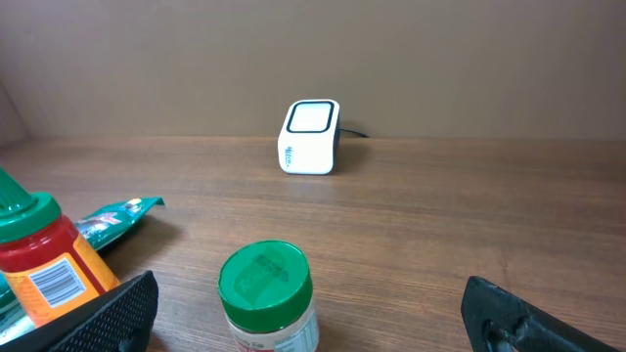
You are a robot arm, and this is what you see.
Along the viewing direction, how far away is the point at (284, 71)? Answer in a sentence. Measured from the camera, the point at (284, 71) is 61 centimetres away.
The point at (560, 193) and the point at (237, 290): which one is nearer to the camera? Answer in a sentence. Between the point at (560, 193) and the point at (237, 290), the lens is nearest to the point at (237, 290).
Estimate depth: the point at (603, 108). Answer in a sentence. The estimated depth of the point at (603, 108) from the camera is 50 centimetres.
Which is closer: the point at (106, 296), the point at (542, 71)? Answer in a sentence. Out of the point at (106, 296) and the point at (542, 71), closest to the camera is the point at (106, 296).
